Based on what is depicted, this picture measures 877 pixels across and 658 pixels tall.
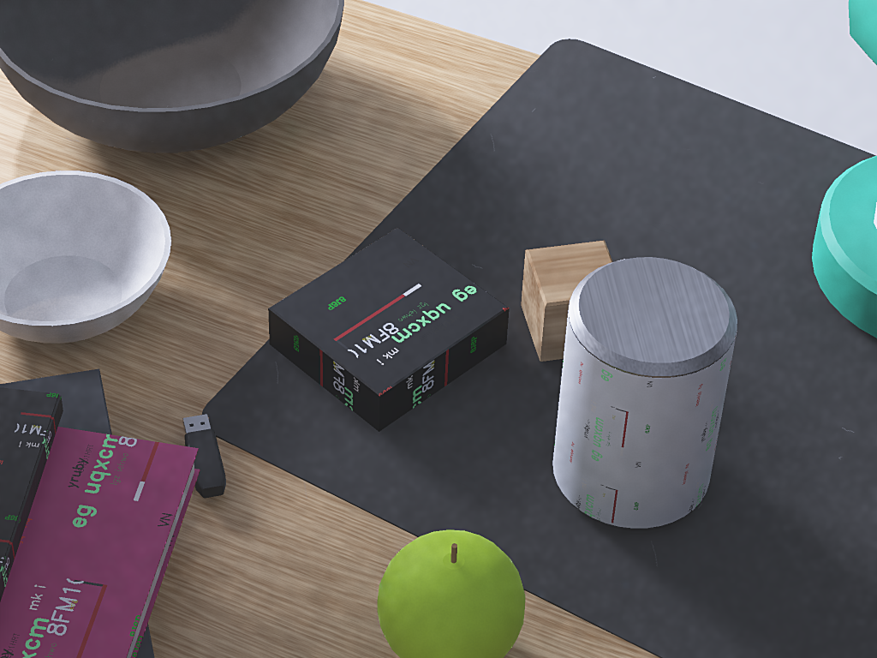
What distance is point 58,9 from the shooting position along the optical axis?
1.225 m

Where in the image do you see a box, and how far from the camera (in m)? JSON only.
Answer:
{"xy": [388, 327], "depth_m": 1.049}

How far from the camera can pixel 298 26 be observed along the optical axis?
1.221m

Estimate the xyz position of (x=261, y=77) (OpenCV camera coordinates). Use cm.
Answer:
(-9.9, -14.1, 121.7)

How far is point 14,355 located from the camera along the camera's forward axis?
1067mm

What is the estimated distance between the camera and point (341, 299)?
1062 millimetres

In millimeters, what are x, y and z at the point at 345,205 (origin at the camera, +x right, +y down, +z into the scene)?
(-50, -66, 1153)

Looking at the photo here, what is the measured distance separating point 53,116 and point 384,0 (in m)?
1.473

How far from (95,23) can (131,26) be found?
0.021m

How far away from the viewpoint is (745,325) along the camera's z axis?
3.596 feet

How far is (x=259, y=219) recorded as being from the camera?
114.2 cm

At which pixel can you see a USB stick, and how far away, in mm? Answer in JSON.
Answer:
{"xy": [205, 456], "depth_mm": 1010}

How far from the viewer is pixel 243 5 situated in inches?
49.00

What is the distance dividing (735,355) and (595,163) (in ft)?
0.518

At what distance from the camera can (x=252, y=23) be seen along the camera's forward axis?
4.068 ft

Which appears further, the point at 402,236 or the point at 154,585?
the point at 402,236

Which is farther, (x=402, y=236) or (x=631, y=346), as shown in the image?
(x=402, y=236)

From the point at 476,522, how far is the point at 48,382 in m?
0.212

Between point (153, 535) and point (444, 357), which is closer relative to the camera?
point (153, 535)
